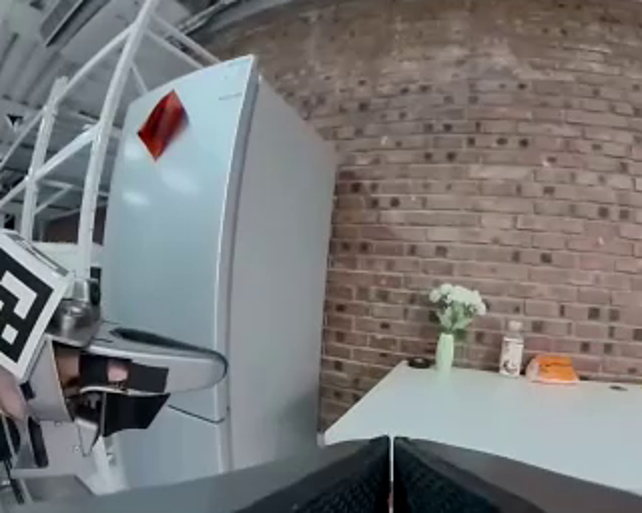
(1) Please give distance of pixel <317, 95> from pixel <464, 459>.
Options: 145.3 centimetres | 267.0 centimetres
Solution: 145.3 centimetres
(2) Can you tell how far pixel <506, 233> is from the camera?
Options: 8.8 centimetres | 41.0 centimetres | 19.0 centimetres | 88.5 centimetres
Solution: 88.5 centimetres
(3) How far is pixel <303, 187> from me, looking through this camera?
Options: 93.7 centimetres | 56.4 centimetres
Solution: 93.7 centimetres
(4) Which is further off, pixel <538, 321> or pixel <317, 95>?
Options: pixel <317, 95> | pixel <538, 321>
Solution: pixel <317, 95>
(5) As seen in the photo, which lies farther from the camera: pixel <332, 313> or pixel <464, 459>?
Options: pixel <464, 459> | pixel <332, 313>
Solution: pixel <332, 313>
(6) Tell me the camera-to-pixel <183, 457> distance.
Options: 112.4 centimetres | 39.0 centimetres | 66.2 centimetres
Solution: 66.2 centimetres
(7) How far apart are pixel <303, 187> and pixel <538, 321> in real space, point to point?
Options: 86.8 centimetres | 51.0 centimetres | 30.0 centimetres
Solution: 86.8 centimetres
